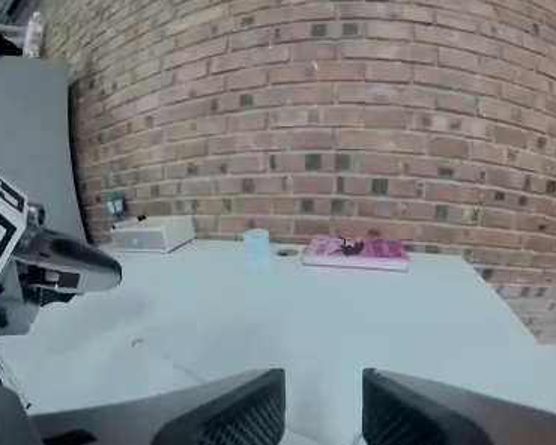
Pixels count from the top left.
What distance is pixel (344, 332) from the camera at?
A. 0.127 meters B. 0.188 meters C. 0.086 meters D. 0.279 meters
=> D
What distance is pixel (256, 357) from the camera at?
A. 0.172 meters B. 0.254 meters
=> B
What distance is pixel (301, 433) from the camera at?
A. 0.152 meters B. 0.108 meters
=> A
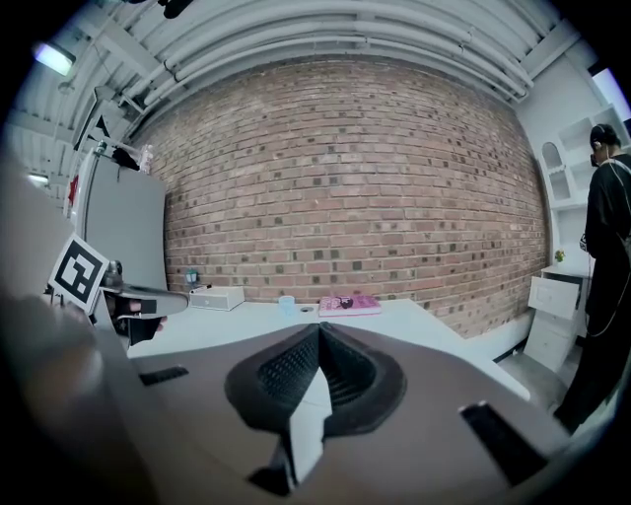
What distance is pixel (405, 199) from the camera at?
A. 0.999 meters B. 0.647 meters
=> B
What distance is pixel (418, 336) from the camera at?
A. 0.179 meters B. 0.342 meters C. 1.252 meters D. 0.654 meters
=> B
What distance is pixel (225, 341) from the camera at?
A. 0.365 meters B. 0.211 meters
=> A
